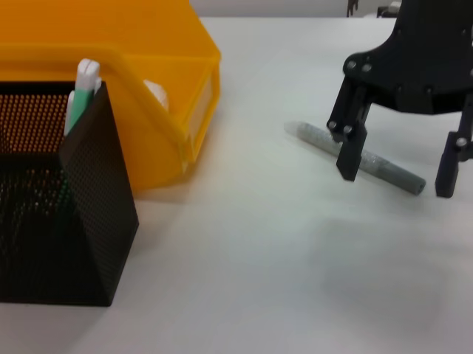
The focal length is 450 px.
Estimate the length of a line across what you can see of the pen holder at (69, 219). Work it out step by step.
Real size ≈ 12.7 cm
Edge pixels: (69, 82), (69, 304)
Apparent size = 304 − 82 = 222 px
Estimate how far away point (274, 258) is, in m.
0.289
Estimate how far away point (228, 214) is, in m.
0.323
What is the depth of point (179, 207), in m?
0.332
